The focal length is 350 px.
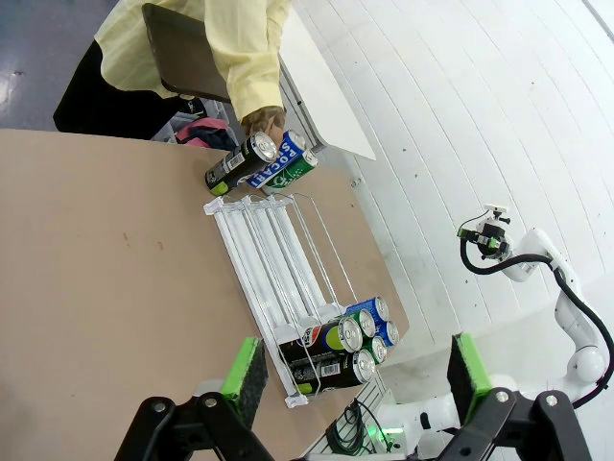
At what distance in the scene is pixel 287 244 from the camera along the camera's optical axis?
0.73m

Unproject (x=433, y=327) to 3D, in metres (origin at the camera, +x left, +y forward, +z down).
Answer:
(-0.804, 2.057, 0.589)

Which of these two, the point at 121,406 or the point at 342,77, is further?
the point at 342,77

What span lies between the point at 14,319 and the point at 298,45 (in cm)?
156.2

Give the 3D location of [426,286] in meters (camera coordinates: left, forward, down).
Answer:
(-0.746, 2.063, 0.321)

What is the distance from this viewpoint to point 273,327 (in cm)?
59.1

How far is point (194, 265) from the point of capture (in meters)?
0.52

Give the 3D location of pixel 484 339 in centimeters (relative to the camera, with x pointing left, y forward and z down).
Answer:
(-108.0, 186.4, 63.5)

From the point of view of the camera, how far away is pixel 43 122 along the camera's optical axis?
3.826 feet

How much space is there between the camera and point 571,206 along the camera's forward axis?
155.1 centimetres

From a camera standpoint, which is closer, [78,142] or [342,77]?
[78,142]

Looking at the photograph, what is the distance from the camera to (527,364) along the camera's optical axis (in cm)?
170.2

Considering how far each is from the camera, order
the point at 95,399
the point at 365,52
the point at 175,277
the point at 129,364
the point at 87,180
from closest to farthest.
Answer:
the point at 95,399, the point at 129,364, the point at 87,180, the point at 175,277, the point at 365,52

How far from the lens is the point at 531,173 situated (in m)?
1.66

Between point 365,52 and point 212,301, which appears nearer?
point 212,301

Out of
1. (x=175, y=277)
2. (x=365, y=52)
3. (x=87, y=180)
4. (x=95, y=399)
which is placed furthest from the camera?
(x=365, y=52)

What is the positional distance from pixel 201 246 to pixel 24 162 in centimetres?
30.6

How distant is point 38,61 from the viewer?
3.908ft

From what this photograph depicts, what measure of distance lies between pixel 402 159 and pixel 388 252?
58.9 cm

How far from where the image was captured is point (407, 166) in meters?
2.05

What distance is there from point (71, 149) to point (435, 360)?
2222 mm

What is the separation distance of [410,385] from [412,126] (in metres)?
1.70

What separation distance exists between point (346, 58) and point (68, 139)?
2.14 metres
